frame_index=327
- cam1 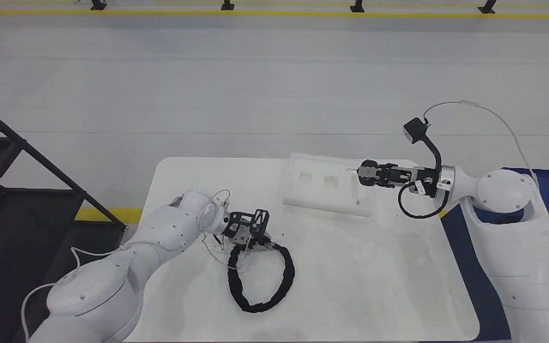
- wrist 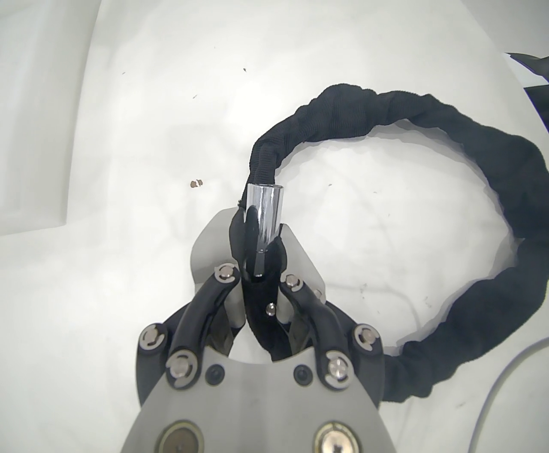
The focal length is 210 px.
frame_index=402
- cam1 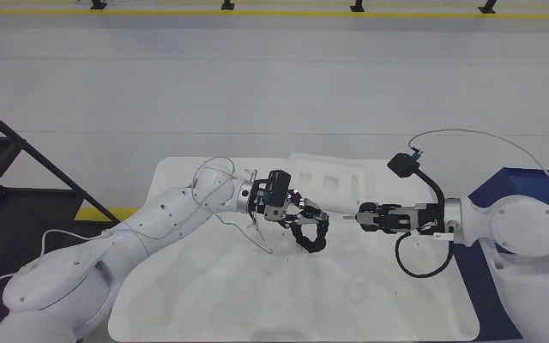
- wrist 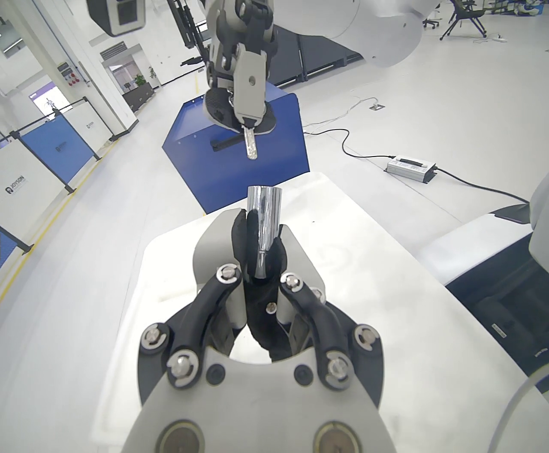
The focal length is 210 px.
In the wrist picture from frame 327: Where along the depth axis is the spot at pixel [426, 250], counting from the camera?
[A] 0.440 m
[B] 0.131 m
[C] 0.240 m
B
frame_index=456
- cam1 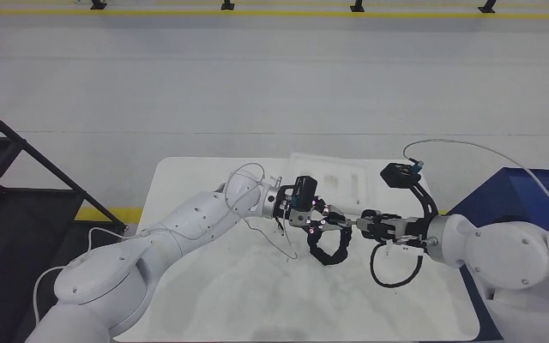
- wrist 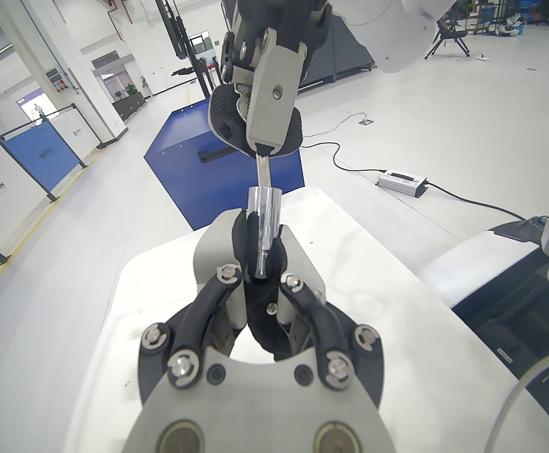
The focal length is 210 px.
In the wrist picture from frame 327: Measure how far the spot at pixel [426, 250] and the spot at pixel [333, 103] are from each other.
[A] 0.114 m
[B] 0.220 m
A
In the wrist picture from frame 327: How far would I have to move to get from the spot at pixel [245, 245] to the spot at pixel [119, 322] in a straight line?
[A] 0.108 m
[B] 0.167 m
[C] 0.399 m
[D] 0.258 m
A
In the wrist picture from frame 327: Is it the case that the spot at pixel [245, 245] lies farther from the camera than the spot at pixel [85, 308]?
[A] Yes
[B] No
B
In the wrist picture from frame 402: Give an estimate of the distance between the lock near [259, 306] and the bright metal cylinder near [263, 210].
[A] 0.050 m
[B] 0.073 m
A
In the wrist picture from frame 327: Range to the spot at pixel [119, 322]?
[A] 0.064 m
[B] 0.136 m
B
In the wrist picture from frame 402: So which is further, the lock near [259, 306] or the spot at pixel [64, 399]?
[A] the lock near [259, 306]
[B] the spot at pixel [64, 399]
B
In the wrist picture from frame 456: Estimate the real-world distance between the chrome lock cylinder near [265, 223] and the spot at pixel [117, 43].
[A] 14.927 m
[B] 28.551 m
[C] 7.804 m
C
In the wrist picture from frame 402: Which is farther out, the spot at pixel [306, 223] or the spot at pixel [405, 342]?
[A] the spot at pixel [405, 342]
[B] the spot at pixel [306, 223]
B
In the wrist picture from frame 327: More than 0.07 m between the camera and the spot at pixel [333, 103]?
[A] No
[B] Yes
B
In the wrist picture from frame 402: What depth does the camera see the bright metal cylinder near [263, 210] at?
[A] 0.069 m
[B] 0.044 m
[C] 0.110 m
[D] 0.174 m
C
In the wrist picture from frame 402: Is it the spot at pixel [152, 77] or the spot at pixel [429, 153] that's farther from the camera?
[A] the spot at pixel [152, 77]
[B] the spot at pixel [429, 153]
A
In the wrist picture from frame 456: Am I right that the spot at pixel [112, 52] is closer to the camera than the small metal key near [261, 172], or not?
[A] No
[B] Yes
A
